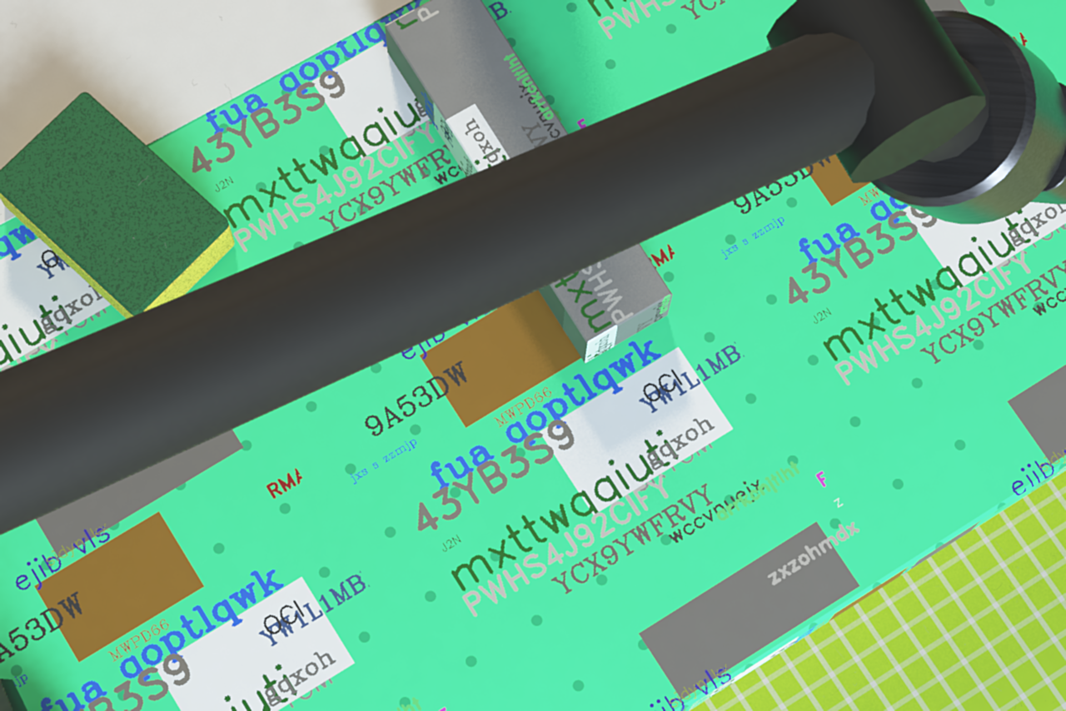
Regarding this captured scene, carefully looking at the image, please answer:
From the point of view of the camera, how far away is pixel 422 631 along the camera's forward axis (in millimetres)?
1177

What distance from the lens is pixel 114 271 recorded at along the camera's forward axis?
46.68 inches

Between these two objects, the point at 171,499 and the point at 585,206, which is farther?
the point at 171,499

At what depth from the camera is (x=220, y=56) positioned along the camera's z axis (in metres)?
1.25

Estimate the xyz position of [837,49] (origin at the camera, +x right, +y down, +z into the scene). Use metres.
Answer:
(0.102, -0.102, 0.829)

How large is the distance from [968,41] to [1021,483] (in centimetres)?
34.4

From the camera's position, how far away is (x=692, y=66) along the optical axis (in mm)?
1257

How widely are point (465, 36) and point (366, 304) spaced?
0.52 meters

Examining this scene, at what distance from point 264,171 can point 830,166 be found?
28.4 centimetres

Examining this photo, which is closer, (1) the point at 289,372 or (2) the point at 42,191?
(1) the point at 289,372

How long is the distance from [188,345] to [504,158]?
0.53 metres

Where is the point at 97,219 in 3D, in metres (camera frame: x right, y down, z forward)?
(-0.210, -0.066, 1.193)

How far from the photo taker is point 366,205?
1.23 meters

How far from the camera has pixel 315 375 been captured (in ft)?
2.35

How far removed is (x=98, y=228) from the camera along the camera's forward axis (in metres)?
1.19

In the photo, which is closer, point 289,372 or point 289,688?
point 289,372

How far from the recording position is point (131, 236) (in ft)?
3.91
